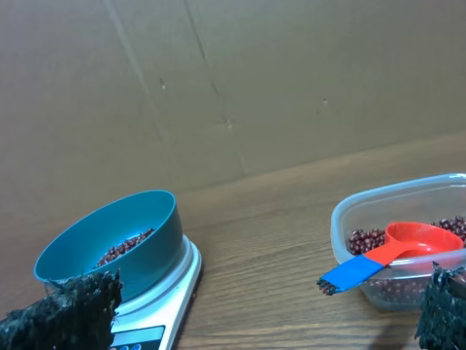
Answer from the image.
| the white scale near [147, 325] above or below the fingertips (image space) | Below. |
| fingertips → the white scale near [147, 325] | 29.8 cm. |
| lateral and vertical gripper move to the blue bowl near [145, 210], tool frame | Left: 18.6 cm and down: 16.4 cm. |
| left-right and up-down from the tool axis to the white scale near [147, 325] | Left: 13.4 cm and down: 21.2 cm. |
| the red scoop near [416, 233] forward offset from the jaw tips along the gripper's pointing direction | 18.6 cm. |
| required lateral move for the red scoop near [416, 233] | Right. |
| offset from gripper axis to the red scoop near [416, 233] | Right: 14.0 cm and down: 11.1 cm. |
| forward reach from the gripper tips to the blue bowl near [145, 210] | 31.5 cm. |
